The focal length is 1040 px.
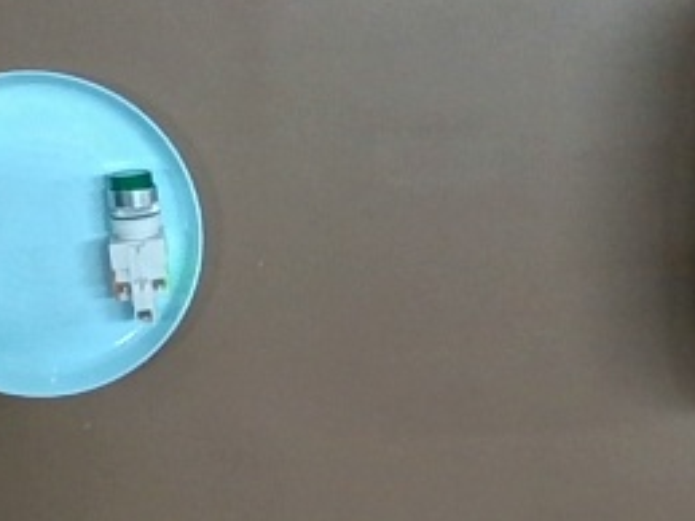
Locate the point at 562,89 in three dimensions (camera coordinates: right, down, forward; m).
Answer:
(0.118, -0.095, 0.589)

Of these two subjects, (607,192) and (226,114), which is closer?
(226,114)

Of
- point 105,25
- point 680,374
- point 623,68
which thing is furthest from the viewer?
point 680,374

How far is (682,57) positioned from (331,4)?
0.198 m

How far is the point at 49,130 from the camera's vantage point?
0.554 m

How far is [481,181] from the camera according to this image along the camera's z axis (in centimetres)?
59.7

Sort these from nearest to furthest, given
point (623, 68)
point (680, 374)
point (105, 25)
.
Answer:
point (105, 25), point (623, 68), point (680, 374)

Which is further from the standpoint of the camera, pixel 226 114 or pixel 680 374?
pixel 680 374

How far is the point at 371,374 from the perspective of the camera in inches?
24.38

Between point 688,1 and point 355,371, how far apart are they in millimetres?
278

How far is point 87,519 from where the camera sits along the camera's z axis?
0.621m

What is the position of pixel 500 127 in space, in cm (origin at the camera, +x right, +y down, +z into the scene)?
(8.4, -7.5, 59.1)

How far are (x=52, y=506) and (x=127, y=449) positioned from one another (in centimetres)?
5.8

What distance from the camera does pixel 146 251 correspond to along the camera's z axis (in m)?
0.547

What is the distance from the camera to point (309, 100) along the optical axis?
0.573 metres

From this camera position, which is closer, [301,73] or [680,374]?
[301,73]

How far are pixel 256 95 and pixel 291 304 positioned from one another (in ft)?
0.401

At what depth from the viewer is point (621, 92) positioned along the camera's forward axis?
0.594m

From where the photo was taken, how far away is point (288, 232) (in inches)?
23.27

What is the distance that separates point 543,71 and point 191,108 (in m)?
0.196

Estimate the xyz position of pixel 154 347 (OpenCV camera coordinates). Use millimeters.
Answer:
(-109, 49, 580)

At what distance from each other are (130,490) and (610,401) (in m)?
0.290

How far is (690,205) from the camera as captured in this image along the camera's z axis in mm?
616
